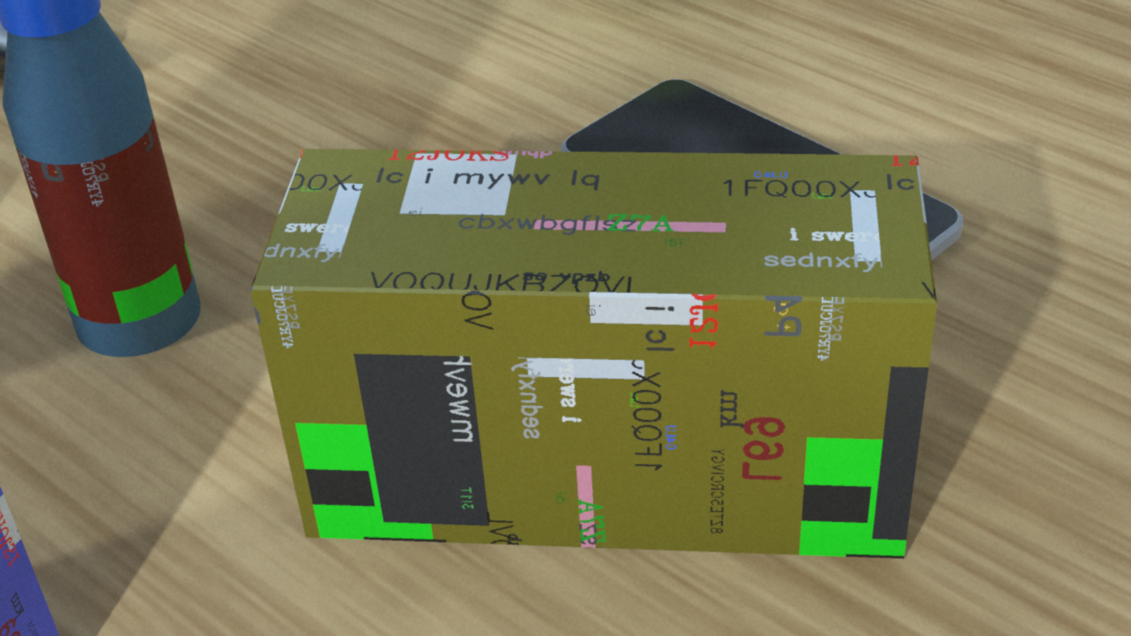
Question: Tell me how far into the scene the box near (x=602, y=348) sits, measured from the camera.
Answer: Approx. 42.2 cm.

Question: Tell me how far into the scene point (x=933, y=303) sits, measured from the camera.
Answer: Approx. 40.2 cm.

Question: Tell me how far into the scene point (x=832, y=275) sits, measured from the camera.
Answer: Approx. 41.1 cm.

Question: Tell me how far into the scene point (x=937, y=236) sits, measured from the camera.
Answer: Approx. 56.5 cm.

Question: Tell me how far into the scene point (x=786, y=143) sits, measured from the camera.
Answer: Approx. 61.3 cm.

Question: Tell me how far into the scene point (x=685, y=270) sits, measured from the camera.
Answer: Approx. 41.6 cm.

